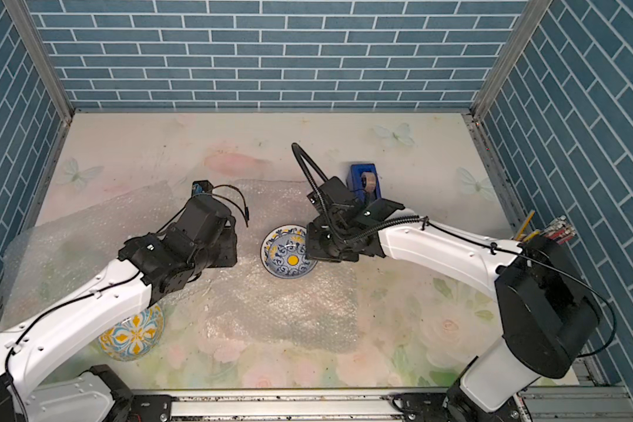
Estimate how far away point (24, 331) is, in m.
0.449
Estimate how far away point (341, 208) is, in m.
0.703
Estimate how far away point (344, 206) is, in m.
0.706
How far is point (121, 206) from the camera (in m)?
1.031
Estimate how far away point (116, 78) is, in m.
1.187
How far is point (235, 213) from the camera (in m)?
0.650
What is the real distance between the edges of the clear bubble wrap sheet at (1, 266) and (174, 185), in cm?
41.0
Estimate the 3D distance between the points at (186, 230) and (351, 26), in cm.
70.1
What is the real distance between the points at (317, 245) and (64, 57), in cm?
80.6
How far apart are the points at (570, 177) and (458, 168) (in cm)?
24.9
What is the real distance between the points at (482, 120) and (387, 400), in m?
0.846
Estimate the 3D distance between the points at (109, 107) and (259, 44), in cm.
49.4
